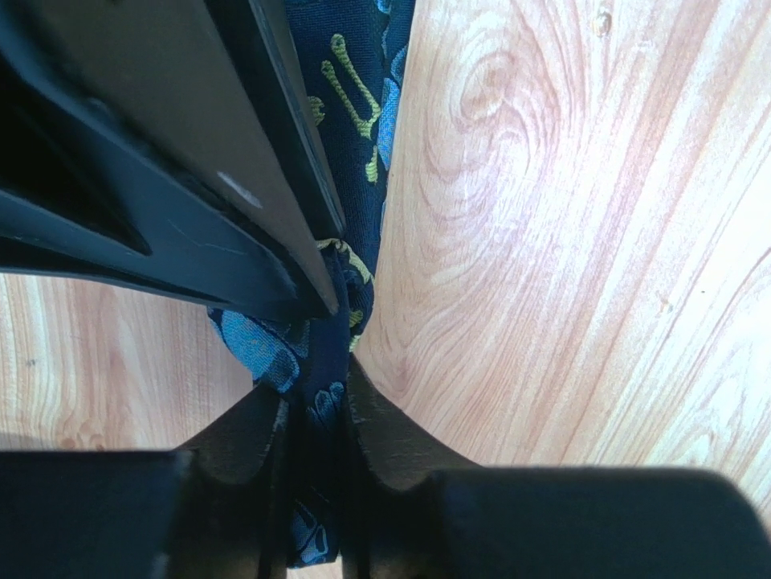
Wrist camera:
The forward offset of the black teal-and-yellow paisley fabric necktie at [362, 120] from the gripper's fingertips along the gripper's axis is 0.019 meters.
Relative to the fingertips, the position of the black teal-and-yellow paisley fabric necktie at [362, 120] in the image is higher.
